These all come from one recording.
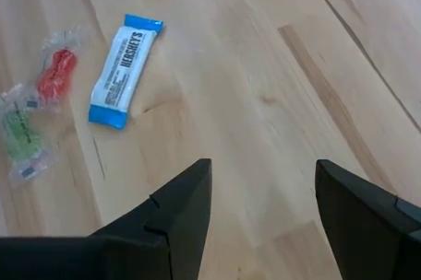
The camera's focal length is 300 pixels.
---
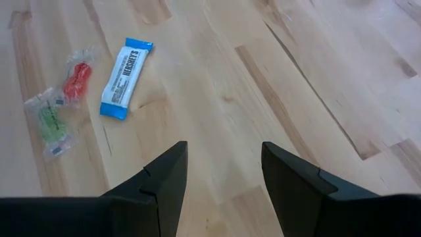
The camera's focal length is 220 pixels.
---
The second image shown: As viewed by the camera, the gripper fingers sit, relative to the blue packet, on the right.
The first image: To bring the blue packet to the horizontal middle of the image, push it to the right.
